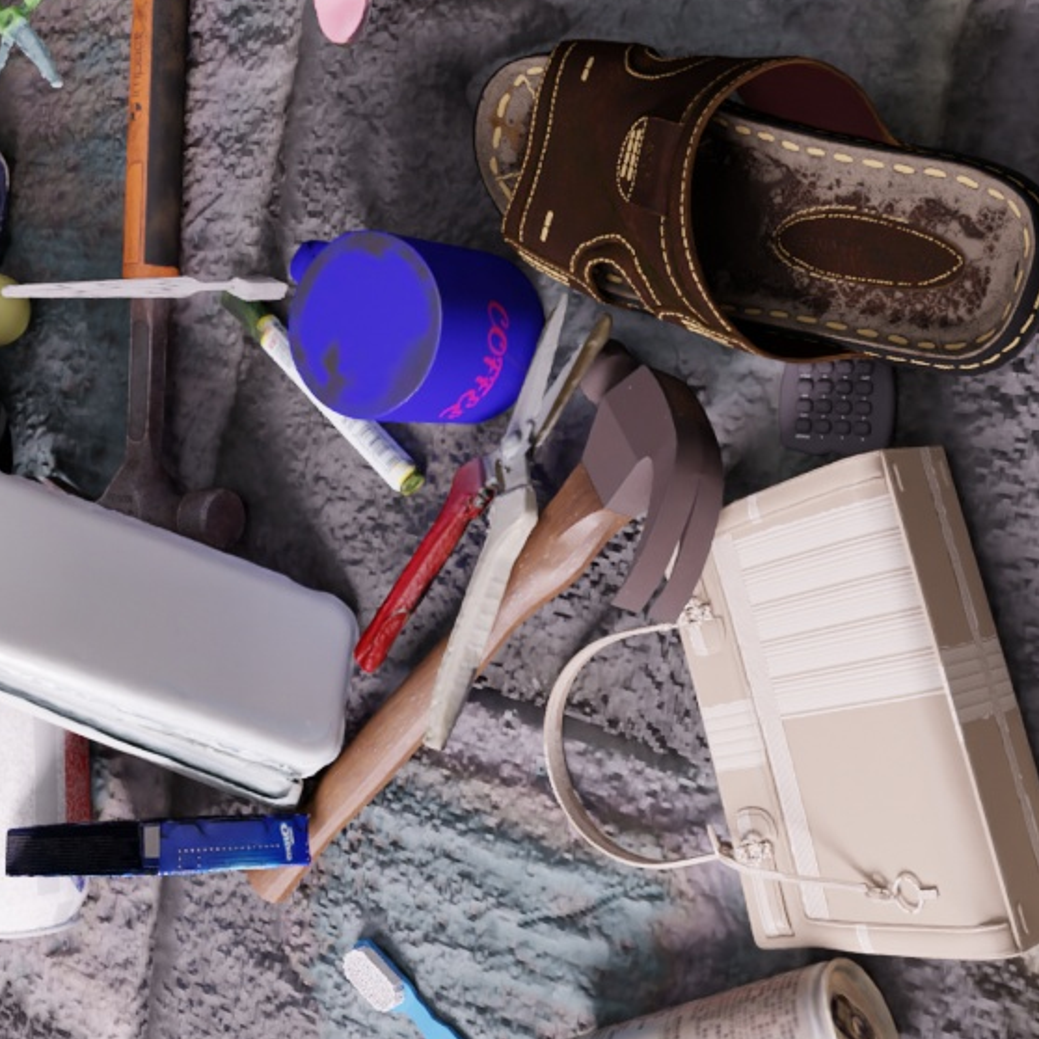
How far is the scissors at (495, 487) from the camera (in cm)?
72.4
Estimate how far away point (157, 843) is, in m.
0.794
